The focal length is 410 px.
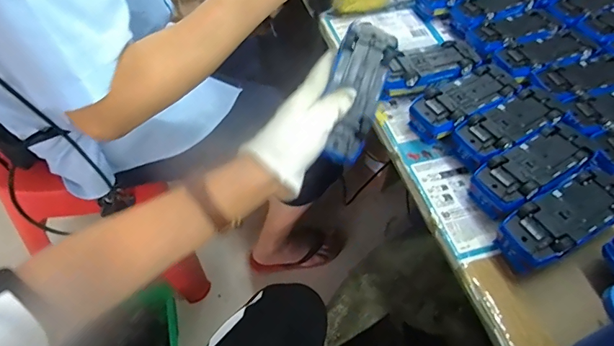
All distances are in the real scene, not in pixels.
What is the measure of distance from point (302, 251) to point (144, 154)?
58.6 centimetres

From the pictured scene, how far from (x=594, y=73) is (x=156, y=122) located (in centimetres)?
57.9

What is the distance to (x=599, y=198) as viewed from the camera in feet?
1.253

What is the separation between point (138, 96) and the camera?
0.437 m

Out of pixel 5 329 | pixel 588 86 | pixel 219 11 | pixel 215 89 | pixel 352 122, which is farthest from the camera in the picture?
pixel 215 89

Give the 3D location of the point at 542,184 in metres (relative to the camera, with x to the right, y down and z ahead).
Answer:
(0.222, 0.011, 0.388)

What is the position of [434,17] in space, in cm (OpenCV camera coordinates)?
(19.1, -23.1, 61.3)

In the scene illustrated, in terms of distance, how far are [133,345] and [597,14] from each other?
1089 millimetres

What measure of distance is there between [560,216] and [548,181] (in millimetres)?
38

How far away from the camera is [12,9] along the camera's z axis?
1.100 ft

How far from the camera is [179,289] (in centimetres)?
107.8

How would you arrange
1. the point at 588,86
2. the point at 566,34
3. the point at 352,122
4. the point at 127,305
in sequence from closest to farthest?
1. the point at 352,122
2. the point at 588,86
3. the point at 566,34
4. the point at 127,305

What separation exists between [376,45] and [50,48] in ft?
0.950

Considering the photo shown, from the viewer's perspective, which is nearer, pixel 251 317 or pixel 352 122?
pixel 352 122

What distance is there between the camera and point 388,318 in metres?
0.635

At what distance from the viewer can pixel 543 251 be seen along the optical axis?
1.147ft

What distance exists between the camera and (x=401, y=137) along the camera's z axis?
1.550 feet

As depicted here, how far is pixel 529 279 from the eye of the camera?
1.279 ft

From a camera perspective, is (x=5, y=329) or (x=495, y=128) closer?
(x=5, y=329)

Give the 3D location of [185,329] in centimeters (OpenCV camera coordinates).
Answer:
(-30.6, 39.4, 103.8)

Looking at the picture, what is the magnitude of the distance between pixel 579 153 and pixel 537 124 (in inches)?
1.93

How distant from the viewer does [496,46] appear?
523 millimetres
